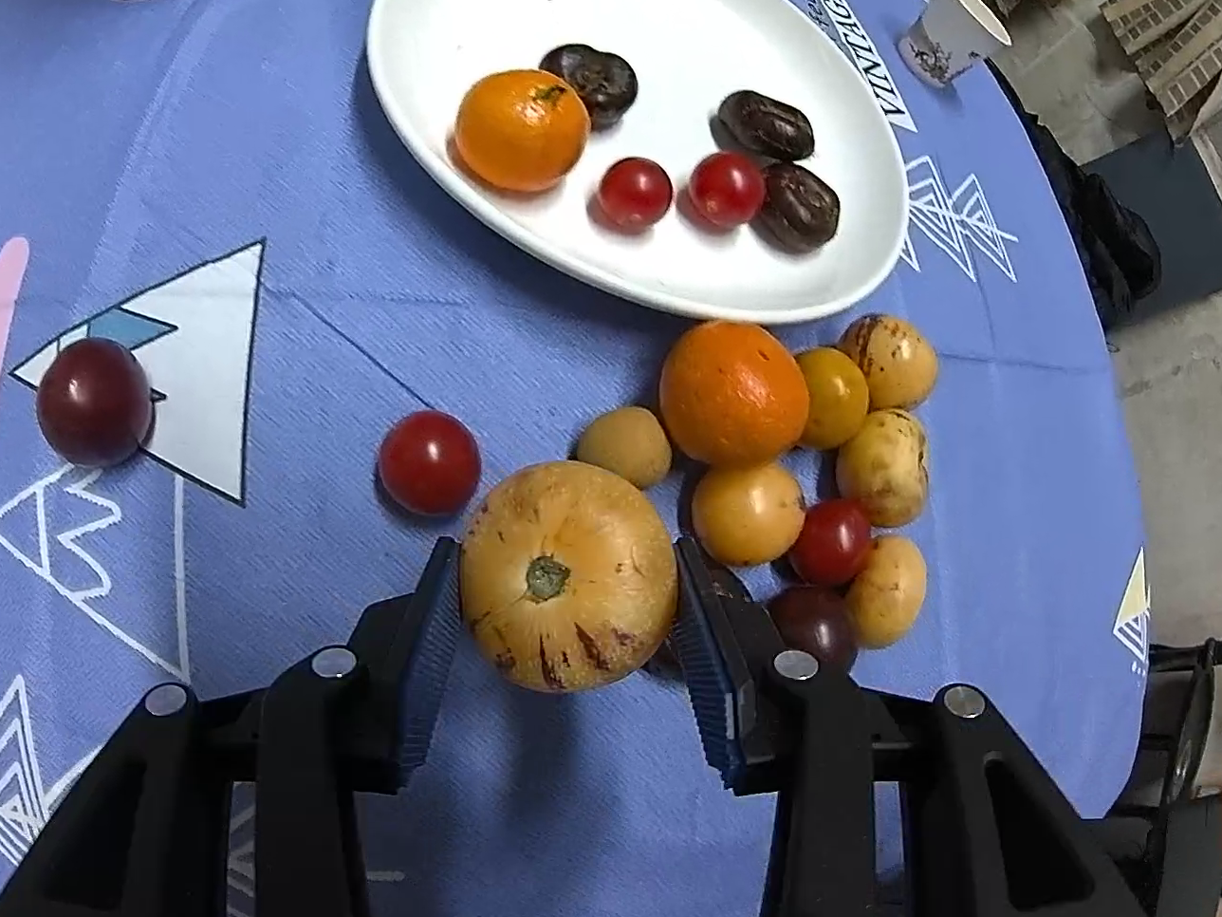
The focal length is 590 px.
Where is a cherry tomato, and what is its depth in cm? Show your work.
Location: (430, 462)
Edges: (402, 508), (458, 421)
Span in the image = sqrt((458 - 402)^2 + (508 - 421)^2) = 103 px
Actual span: about 3.0 cm
Depth = focal length * actual span / span in the image = 590 * 3.0 / 103 = 17.2 cm
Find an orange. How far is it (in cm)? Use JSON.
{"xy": [733, 393], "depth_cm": 16.2}
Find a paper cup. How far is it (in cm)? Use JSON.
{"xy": [954, 30], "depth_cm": 30.5}
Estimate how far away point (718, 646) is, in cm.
8.4
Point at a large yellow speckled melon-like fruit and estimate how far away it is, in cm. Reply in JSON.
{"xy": [567, 581], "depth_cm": 10.5}
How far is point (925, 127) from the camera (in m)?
0.33
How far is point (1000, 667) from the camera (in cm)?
22.7
